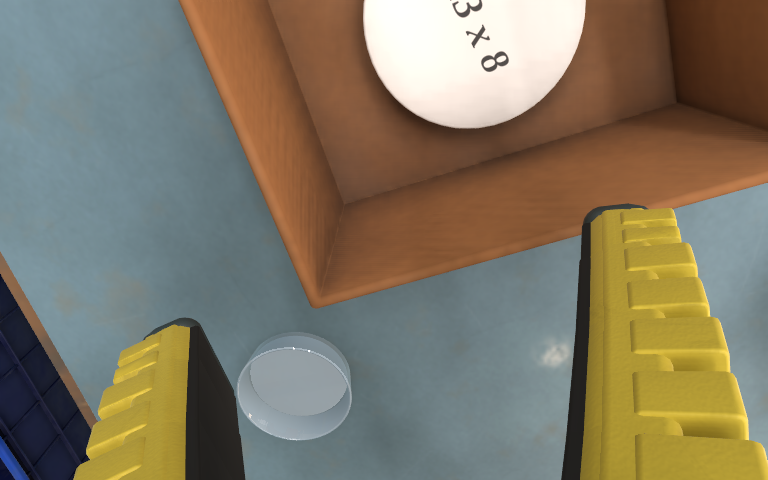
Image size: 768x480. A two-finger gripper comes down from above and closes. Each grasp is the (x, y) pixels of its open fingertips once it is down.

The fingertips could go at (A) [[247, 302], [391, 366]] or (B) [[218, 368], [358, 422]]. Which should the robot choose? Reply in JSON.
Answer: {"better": "B", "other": "slips"}

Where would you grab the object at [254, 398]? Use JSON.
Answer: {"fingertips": [[225, 362], [370, 396]]}

